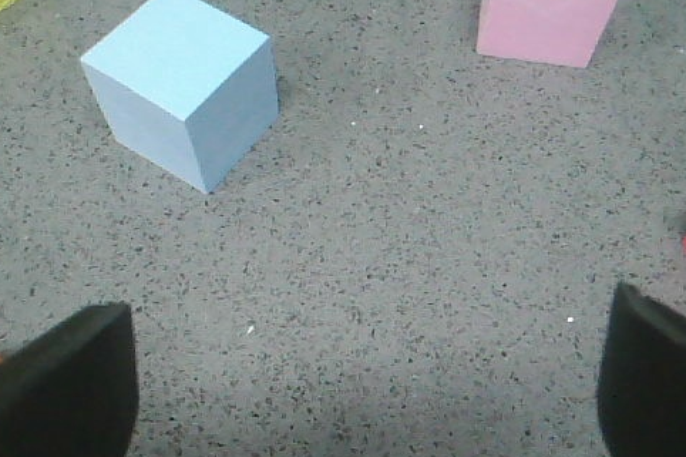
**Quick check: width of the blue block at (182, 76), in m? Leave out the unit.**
0.086

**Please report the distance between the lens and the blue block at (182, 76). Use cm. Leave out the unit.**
30.3

